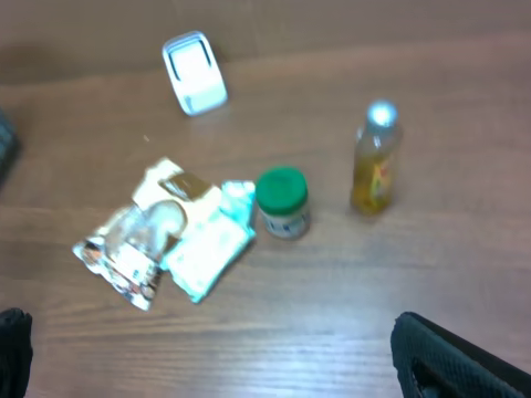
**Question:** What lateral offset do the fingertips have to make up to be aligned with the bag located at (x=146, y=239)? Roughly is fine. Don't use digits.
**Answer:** one hundred eleven millimetres to the left

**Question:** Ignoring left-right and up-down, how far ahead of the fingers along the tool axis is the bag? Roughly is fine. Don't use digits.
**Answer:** three hundred eighty-three millimetres

